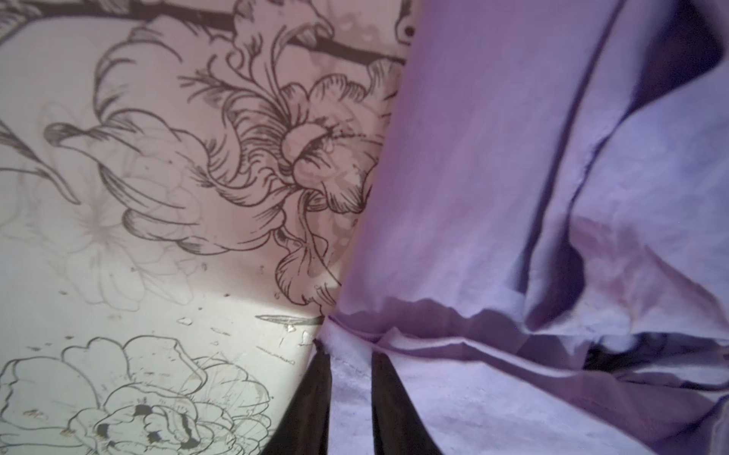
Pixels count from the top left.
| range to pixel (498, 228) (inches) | 3.7 |
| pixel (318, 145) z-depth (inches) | 3.3 |
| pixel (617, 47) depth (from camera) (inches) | 2.9 |
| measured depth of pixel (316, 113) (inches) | 3.2 |
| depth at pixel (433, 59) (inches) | 3.1 |
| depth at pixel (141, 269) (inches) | 3.5 |
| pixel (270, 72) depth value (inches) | 3.0 |
